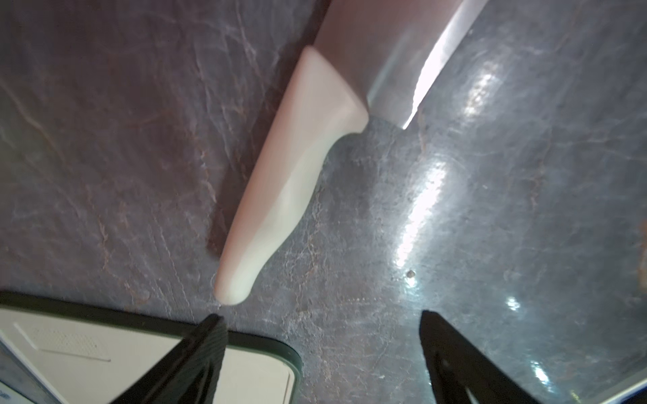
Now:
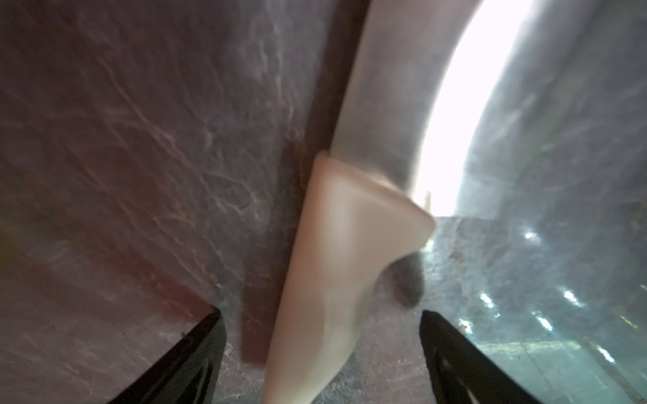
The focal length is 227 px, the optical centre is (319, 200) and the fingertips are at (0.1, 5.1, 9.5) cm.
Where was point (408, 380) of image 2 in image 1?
[362, 327]
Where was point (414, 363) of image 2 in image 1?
[370, 305]
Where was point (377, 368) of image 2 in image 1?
[339, 304]
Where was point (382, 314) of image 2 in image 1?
[353, 240]
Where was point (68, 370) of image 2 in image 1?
[100, 233]
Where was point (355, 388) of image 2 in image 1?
[317, 324]
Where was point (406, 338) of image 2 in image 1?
[368, 273]
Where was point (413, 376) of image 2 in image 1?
[367, 323]
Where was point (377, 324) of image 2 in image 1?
[347, 249]
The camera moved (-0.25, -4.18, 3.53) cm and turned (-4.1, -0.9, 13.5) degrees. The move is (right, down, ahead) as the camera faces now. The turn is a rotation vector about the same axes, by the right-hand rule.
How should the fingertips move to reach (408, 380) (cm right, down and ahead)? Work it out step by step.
Same point in image 1: (362, 327)
Lens distortion: small
With the camera's turn undone = (362, 327) rotated by (4.1, 0.9, -13.5) degrees = (390, 294)
Shift in y = 294 - 380 = -86 px
Pixels from centre = 294 - 200 = 94 px
Depth = (focal length * move down - pixels from centre * move ahead) / shift = (227 * (-4.18) - 94 * 3.53) / (-86) = (-948.86 - 331.82) / (-86) = -1280.68 / (-86) = 14.9 cm
Right of the camera ~ 5.8 cm
Down from the camera ~ 11.1 cm
Offset = (right, down, depth) - fingertips = (5.8, 11.1, 14.9) - (0.1, 5.1, 9.5) = (5.7, 6.0, 5.4) cm
Between the fingers? no
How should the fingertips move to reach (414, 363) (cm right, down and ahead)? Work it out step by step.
Same point in image 1: (370, 305)
Lens distortion: small
With the camera's turn undone = (370, 305) rotated by (4.1, 0.9, -13.5) degrees = (393, 272)
Shift in y = 272 - 363 = -91 px
Pixels from centre = 272 - 200 = 72 px
Depth = (focal length * move down - pixels from centre * move ahead) / shift = (227 * (-4.18) - 72 * 3.53) / (-91) = (-948.86 - 254.16) / (-91) = -1203.02 / (-91) = 13.2 cm
Right of the camera ~ 5.5 cm
Down from the camera ~ 8.9 cm
Offset = (right, down, depth) - fingertips = (5.5, 8.9, 13.2) - (0.1, 5.1, 9.5) = (5.4, 3.8, 3.7) cm
Between the fingers? no
